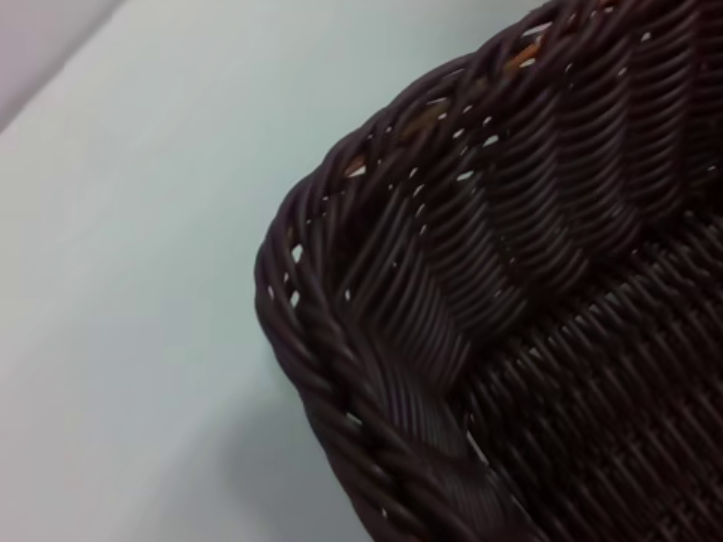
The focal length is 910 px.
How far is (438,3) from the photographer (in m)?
0.465

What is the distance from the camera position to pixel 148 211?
46.3cm

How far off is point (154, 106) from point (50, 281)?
0.107 m

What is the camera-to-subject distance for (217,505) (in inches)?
16.09

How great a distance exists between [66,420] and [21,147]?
15.7 centimetres

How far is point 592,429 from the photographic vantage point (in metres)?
0.400

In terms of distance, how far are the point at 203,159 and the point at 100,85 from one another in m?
0.081

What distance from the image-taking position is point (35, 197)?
1.576 ft

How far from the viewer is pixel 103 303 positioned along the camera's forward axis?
1.478ft

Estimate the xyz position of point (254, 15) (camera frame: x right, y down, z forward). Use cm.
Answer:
(-5.7, -13.7, 48.9)

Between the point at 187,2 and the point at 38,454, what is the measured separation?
0.253 metres

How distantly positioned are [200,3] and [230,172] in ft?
0.350

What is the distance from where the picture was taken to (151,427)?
0.427 metres

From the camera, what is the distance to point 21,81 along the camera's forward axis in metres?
0.495

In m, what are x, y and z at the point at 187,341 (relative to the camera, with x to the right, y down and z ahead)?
(-0.084, 0.034, 0.437)

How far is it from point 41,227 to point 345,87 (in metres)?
0.174

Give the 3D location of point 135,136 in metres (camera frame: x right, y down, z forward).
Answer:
(-0.120, -0.071, 0.480)

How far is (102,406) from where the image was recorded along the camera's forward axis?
435 mm
